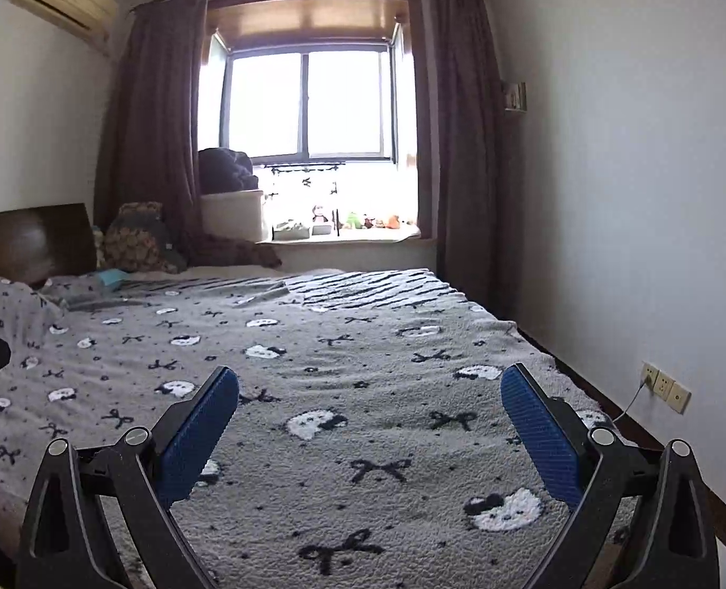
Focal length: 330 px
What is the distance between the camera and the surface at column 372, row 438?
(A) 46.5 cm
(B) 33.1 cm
A
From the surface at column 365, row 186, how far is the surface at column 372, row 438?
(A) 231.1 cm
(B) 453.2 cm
A
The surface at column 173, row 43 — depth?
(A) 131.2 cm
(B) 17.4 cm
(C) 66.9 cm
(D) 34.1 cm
A
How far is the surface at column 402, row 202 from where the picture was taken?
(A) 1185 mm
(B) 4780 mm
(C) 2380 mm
C
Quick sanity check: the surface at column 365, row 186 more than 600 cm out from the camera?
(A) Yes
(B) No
B
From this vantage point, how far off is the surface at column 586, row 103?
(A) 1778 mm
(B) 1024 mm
B
